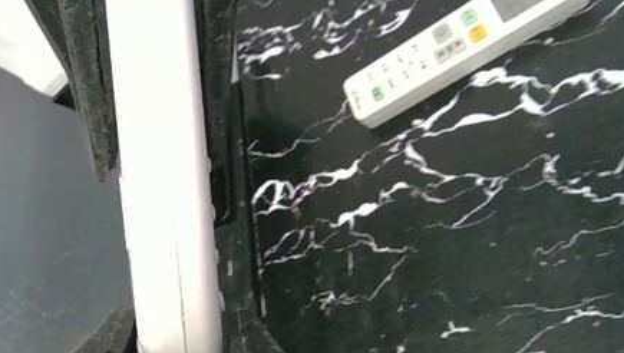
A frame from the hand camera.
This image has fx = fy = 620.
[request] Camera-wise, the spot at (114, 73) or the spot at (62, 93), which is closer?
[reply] spot at (114, 73)
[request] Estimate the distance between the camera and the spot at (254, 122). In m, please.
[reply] 0.513
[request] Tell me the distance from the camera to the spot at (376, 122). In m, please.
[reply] 0.446
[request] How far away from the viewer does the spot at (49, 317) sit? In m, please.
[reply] 0.572
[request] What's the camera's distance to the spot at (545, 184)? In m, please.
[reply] 0.377
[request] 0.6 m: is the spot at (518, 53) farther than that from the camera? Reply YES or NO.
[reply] NO
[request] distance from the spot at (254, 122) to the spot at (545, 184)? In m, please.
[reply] 0.229
